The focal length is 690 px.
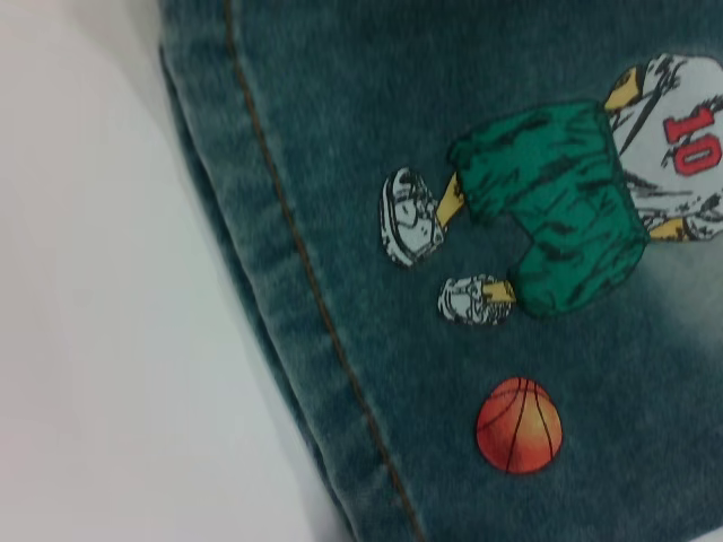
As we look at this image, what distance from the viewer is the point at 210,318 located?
0.17 meters

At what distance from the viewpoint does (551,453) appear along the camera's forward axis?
199 millimetres

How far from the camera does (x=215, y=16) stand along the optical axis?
16.3 centimetres

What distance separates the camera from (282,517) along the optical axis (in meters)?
0.17

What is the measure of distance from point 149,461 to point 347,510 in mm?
51

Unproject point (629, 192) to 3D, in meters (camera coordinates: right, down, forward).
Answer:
(0.084, -0.025, 0.211)

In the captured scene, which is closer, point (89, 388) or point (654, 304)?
point (89, 388)

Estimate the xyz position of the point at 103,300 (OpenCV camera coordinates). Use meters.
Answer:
(-0.057, 0.006, 0.157)

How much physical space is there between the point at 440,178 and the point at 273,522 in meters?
0.10

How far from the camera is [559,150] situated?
20.2cm

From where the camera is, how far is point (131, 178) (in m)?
0.16

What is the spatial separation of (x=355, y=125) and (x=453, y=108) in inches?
1.22

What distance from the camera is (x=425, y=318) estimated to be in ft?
0.61

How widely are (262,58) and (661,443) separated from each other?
0.16 metres

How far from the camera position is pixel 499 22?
0.638 feet

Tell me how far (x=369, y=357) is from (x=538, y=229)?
6.3cm

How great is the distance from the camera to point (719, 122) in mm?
226

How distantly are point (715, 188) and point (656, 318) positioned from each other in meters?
0.05

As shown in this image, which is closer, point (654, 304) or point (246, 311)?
point (246, 311)

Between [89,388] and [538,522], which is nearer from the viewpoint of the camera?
[89,388]

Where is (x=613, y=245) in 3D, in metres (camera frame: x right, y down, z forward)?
(0.078, -0.009, 0.208)
